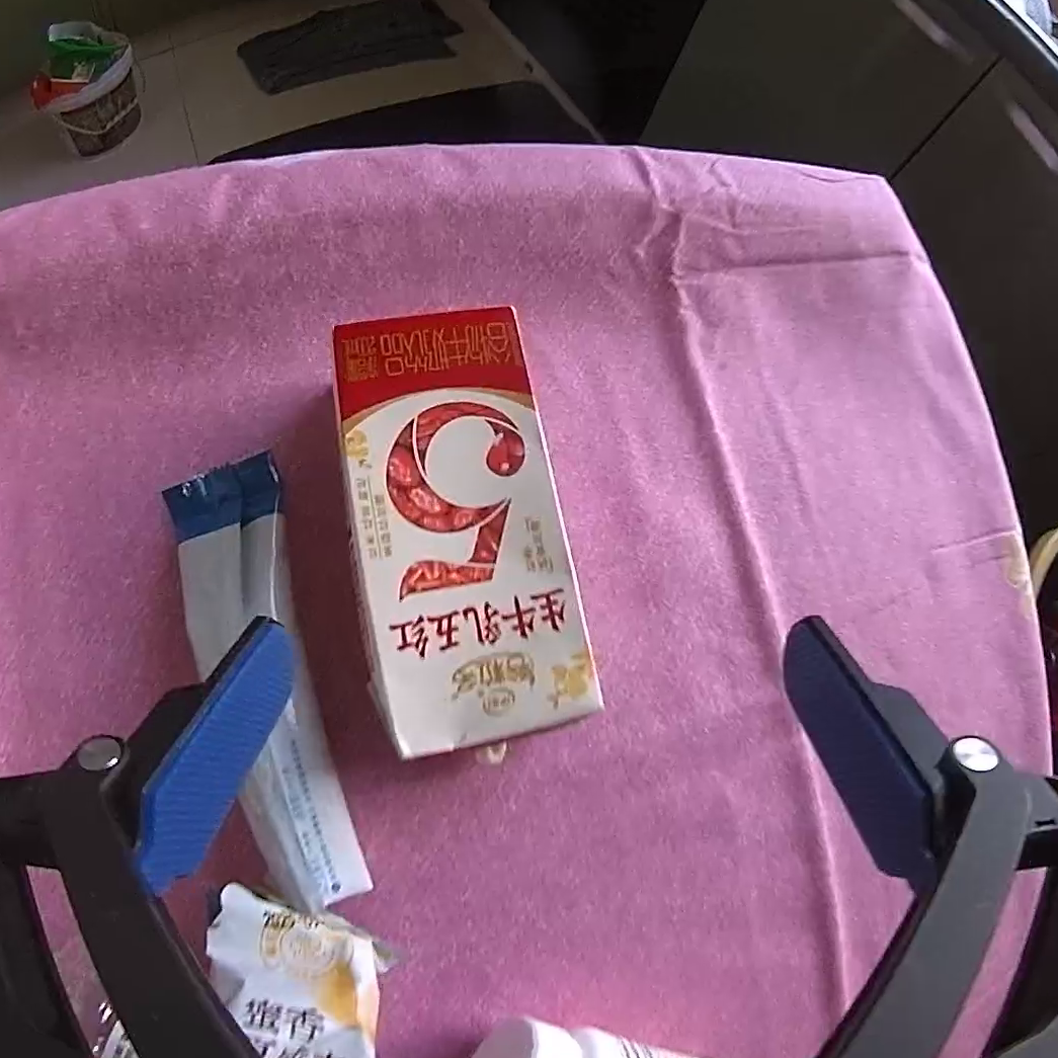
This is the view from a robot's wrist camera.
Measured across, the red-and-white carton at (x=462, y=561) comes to 0.05 m.
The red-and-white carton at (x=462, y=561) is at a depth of 0.15 m.
